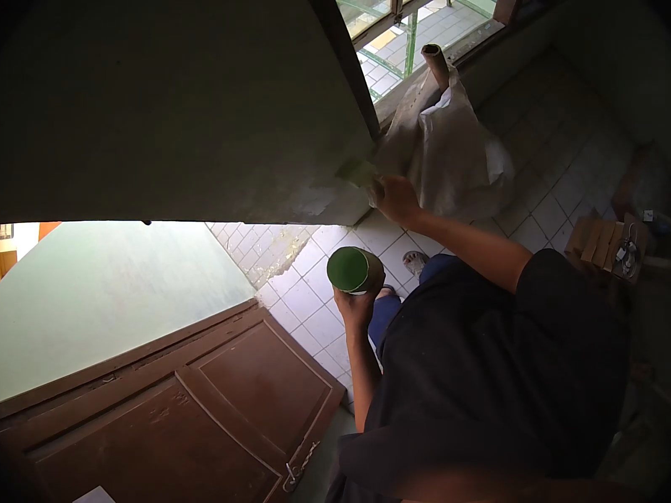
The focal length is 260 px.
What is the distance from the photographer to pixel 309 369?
1.471 metres

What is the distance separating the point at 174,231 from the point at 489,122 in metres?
2.161

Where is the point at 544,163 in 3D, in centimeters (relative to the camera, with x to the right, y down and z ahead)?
(119.7, -51.2, 105.6)

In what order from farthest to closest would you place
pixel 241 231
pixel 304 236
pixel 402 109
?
pixel 241 231
pixel 304 236
pixel 402 109

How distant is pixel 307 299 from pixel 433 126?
4.043 ft

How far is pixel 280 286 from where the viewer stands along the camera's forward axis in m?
1.628

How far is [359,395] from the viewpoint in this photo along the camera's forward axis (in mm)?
453

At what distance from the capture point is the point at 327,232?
149.9cm

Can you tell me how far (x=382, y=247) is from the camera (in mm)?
1390

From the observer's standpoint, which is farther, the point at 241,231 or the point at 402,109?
the point at 241,231

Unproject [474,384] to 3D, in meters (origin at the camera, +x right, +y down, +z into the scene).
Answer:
(0.135, 0.129, 0.200)

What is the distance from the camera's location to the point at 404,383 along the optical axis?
1.005 feet

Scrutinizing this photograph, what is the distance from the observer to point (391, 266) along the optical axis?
141.4 cm

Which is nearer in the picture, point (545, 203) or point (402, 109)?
point (402, 109)

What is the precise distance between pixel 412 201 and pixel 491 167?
1.907 feet

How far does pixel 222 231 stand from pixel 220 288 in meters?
0.559

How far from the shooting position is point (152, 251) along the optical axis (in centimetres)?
130.2

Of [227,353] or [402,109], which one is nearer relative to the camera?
[402,109]

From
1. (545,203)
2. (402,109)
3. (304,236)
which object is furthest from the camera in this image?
(304,236)

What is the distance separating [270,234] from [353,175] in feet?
4.387

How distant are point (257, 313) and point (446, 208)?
1262mm

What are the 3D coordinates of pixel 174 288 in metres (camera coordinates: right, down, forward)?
(-0.918, 0.208, 1.254)

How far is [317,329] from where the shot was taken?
158.6 centimetres
